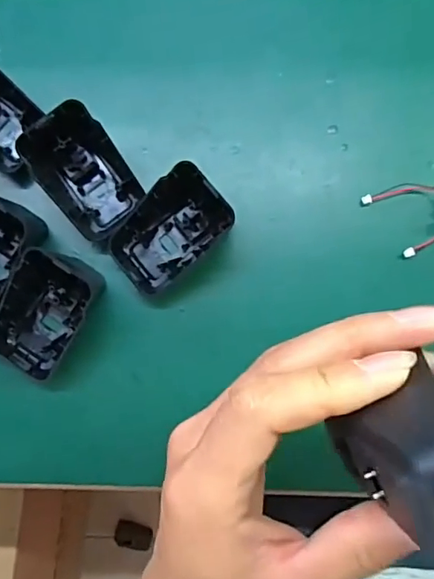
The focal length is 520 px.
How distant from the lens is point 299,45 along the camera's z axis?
317mm

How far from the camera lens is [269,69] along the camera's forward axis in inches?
12.39

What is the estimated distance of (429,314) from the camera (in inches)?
6.52

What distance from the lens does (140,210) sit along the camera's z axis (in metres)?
0.278

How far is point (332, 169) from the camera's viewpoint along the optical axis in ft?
0.997

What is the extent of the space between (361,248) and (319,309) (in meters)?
0.042

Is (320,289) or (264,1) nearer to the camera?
(320,289)

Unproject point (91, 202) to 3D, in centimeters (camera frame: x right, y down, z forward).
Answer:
(-7.4, -5.1, 30.2)

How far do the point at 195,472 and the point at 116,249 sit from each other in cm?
15.5

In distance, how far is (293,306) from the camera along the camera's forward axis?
29.7 cm

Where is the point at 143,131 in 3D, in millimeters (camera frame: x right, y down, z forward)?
(-45, -95, 311)

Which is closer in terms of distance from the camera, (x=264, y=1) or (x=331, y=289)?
(x=331, y=289)

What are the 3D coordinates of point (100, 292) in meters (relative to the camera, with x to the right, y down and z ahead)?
(-0.068, 0.001, 0.298)

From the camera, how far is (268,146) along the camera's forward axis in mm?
305

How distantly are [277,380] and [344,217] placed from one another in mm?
168

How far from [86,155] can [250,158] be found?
9.5 cm

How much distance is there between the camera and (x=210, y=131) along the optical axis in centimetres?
30.9

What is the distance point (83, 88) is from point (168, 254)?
0.117 metres

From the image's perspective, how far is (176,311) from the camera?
11.83 inches

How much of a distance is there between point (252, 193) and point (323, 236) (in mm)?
47
